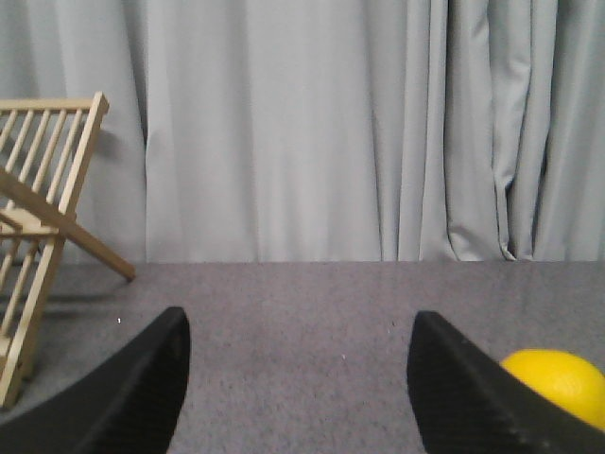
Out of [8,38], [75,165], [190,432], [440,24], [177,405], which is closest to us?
[177,405]

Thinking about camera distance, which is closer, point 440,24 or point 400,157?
point 440,24

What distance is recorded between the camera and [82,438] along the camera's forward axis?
0.207 feet

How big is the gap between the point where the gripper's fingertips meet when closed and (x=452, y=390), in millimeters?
39

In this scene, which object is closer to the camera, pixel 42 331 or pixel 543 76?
pixel 42 331

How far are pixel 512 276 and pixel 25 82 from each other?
2.502ft

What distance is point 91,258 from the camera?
0.756m

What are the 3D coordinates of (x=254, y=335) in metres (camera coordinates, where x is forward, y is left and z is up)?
(0.556, 0.058, -0.152)

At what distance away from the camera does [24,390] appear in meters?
0.469

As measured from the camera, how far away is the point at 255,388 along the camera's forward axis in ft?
1.532

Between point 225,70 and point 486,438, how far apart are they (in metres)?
0.647

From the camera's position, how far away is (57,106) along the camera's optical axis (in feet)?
2.043

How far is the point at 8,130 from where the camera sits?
603mm

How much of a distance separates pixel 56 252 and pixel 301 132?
14.34 inches

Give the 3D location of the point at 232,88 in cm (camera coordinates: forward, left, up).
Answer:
(67.6, 10.3, 17.3)

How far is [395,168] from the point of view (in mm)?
707

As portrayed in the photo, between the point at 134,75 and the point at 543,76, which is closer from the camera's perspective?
the point at 543,76

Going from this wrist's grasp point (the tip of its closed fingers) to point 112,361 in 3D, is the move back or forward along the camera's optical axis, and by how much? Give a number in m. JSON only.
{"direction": "back", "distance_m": 0.031}

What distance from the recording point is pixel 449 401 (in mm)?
92

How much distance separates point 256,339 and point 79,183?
280 millimetres

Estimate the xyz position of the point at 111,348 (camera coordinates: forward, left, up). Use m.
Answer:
(0.536, 0.219, -0.160)

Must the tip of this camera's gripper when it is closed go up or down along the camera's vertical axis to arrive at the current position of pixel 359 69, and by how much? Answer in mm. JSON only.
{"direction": "up", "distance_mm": 227}

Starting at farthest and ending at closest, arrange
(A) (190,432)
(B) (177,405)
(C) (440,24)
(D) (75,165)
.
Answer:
(C) (440,24), (D) (75,165), (A) (190,432), (B) (177,405)

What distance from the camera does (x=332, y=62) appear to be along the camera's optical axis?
647 mm

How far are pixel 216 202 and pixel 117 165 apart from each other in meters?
0.155

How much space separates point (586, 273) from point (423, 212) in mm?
250

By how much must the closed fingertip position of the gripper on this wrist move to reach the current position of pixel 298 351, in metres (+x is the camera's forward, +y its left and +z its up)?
(0.407, 0.005, -0.128)
